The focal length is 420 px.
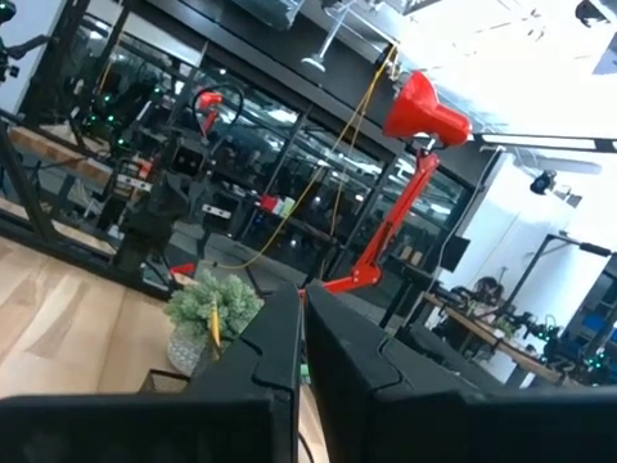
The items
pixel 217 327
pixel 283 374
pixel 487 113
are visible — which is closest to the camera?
pixel 283 374

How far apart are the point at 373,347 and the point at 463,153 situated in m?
5.28

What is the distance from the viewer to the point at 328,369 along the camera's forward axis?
8.6cm

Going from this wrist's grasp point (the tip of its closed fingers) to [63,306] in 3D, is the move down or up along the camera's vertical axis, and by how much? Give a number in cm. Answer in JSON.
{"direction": "down", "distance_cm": 8.6}

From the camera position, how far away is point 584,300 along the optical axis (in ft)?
13.91

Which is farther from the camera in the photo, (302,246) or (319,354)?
(302,246)

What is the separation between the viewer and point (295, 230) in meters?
4.62

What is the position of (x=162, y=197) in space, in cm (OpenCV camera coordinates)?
(-21.5, -5.0, 60.1)

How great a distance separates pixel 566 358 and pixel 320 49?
11.827 ft

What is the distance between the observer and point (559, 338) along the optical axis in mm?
3633

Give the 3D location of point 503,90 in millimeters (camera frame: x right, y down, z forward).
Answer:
(1890, -1376, 4265)

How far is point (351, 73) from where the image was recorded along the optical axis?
4547 millimetres

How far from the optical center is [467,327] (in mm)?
3459

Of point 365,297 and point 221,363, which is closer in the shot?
point 221,363

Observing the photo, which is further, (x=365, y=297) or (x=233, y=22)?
(x=365, y=297)

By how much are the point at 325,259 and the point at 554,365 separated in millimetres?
2294

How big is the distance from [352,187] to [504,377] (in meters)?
2.32

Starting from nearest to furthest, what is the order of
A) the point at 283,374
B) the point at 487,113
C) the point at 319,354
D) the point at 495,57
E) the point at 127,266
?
the point at 283,374, the point at 319,354, the point at 127,266, the point at 495,57, the point at 487,113

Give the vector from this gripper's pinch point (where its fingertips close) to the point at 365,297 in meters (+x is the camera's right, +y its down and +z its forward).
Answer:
(0.678, 0.782, 5.071)

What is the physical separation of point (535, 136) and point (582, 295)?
5.335 feet

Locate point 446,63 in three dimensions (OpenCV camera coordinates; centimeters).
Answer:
(137.4, -168.3, 433.3)

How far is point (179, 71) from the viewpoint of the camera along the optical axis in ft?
13.18

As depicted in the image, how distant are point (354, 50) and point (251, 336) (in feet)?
15.97

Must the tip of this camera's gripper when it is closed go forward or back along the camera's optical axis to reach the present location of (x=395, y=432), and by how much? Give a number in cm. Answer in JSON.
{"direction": "back", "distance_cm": 5.3}

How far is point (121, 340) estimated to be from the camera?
1.821ft

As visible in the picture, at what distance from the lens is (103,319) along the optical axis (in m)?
0.58

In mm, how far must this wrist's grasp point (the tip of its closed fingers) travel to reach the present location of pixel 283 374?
48
